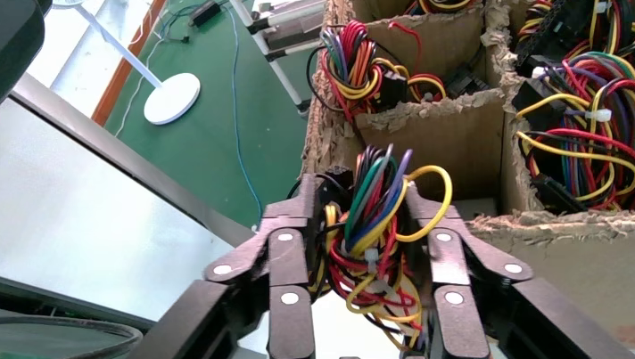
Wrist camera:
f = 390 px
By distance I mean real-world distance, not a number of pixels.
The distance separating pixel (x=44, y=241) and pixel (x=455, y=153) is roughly 46.5 centimetres.
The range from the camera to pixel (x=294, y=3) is 109.5 centimetres.
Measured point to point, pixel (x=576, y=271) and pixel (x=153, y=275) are 55.9 centimetres apart.
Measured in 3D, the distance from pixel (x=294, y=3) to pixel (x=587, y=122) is 105.7 centimetres.
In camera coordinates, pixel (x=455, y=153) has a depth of 24.1 centimetres.
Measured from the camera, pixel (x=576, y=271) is 16.7 centimetres away.
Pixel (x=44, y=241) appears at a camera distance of 45.7 centimetres.
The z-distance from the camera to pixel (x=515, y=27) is 25.0 centimetres.
